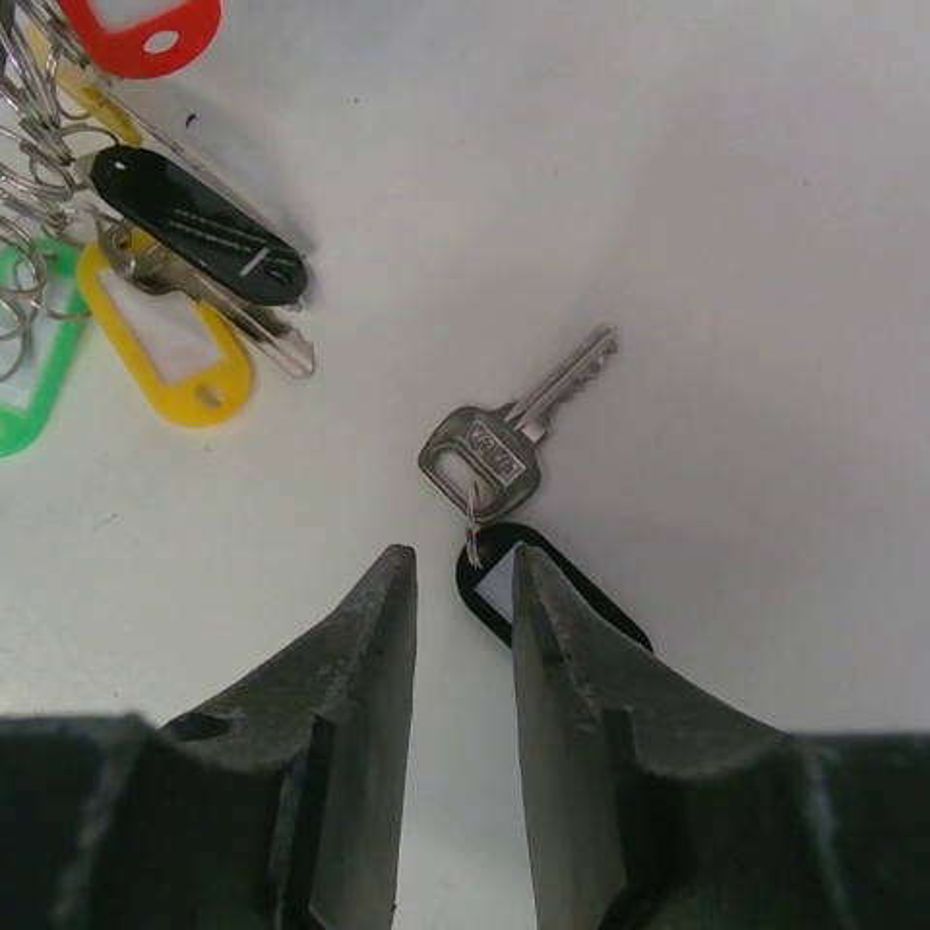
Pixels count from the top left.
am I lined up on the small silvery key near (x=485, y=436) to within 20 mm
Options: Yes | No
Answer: Yes
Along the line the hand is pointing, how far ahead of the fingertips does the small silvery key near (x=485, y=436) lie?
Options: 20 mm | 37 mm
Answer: 37 mm
